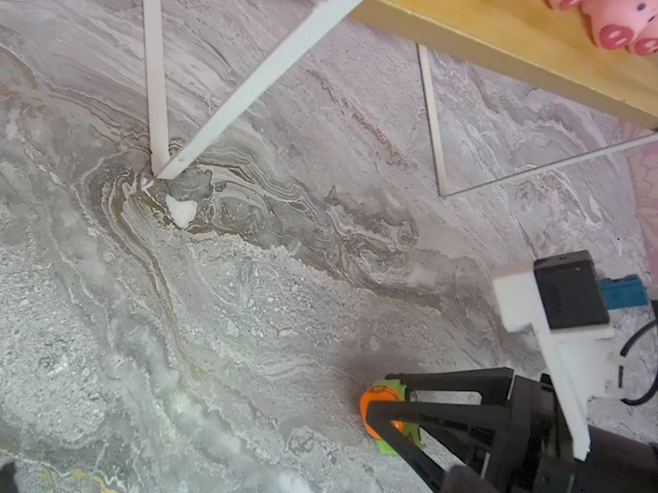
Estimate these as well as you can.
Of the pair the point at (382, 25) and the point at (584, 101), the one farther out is the point at (584, 101).
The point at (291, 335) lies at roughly 12.0 inches from the camera.
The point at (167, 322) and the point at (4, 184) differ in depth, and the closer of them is the point at (4, 184).
